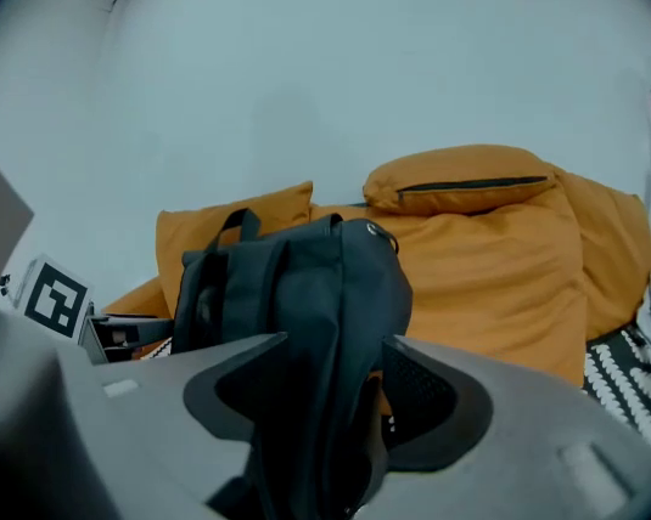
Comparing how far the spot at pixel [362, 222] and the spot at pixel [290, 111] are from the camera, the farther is the spot at pixel [290, 111].
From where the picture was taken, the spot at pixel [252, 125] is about sixteen inches away.
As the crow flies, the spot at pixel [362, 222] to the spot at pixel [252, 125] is eighteen inches.
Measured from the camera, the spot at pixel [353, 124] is fourteen inches away.
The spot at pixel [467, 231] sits eight inches from the camera.
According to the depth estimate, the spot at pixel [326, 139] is fifteen inches from the camera.
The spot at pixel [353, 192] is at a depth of seventeen inches.
